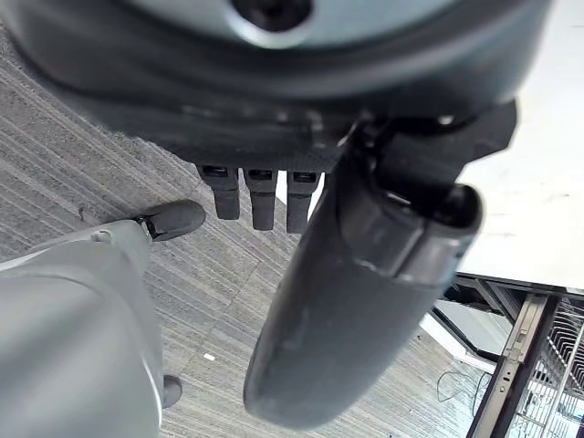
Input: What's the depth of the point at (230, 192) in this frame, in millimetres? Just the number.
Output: 144
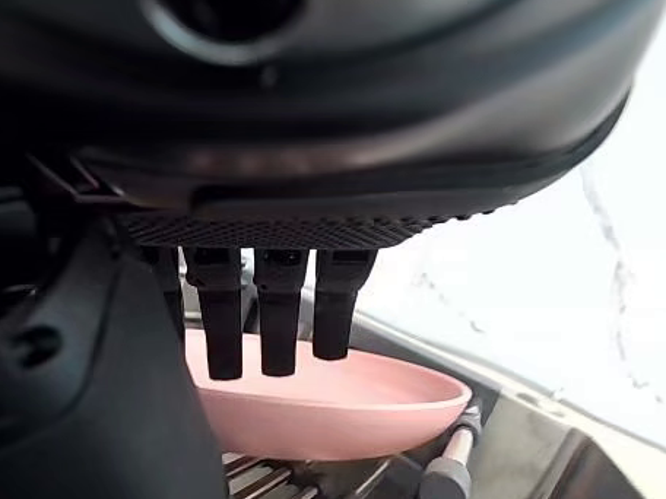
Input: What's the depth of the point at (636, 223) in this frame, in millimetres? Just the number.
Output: 434
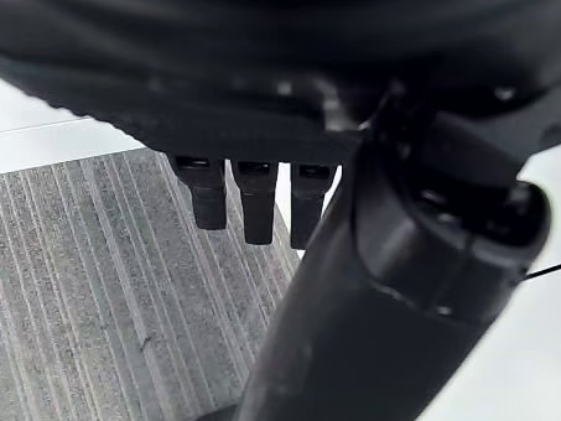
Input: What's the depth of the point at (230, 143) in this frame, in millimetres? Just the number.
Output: 80
